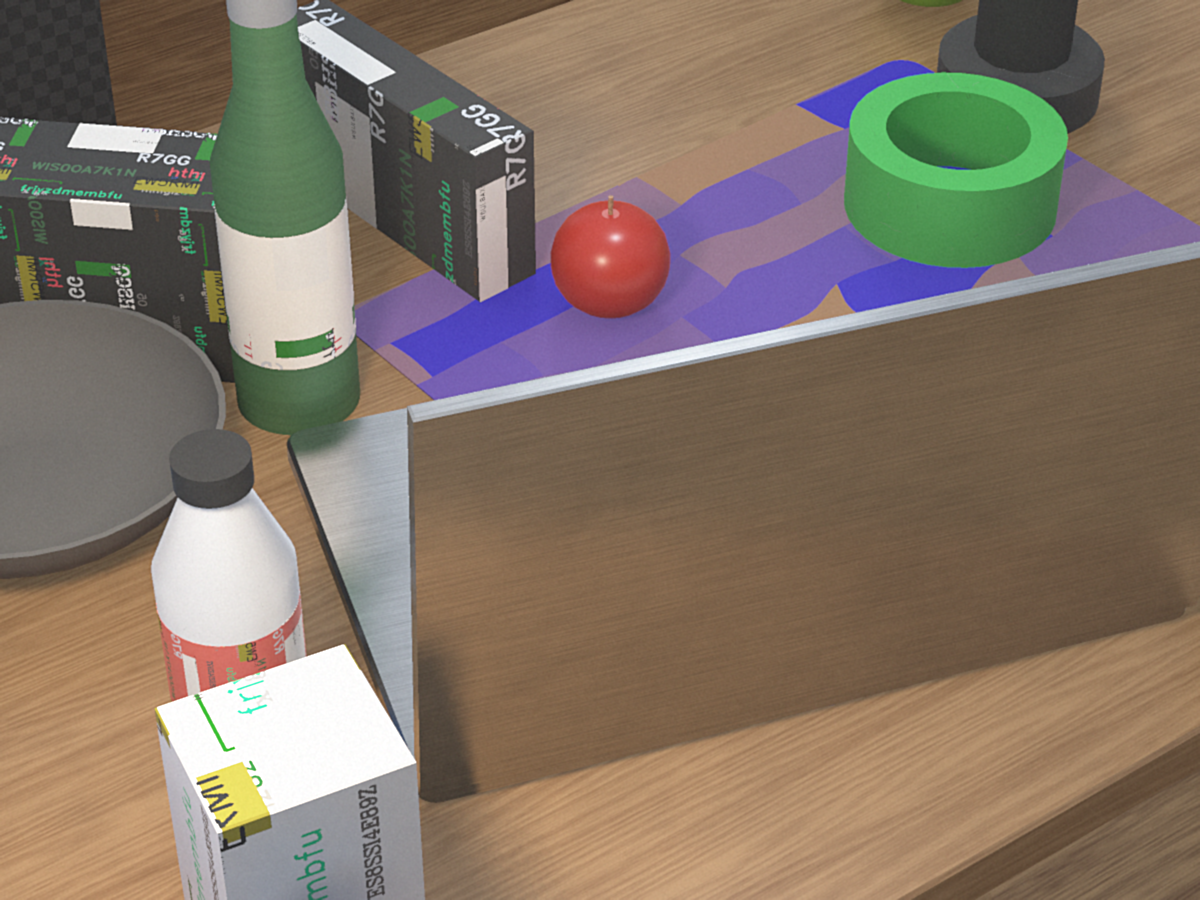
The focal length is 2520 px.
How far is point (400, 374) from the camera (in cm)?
124.3
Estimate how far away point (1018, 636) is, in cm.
107.6
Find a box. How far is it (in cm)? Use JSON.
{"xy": [424, 154], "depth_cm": 126.4}
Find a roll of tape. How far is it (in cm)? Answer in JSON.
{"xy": [950, 200], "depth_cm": 128.5}
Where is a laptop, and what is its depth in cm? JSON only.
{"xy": [768, 519], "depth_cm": 96.2}
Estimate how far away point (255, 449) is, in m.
1.20
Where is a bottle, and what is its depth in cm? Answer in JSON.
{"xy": [283, 232], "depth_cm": 113.1}
